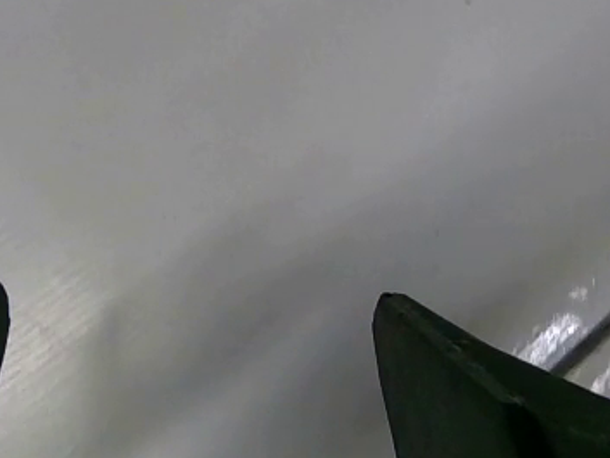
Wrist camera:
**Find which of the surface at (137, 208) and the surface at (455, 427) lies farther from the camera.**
surface at (137, 208)

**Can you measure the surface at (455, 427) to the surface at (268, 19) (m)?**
0.217

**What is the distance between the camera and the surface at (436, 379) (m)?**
0.112

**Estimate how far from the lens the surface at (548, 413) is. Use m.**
0.084

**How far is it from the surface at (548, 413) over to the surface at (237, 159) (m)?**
0.202

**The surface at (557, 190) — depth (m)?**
0.297

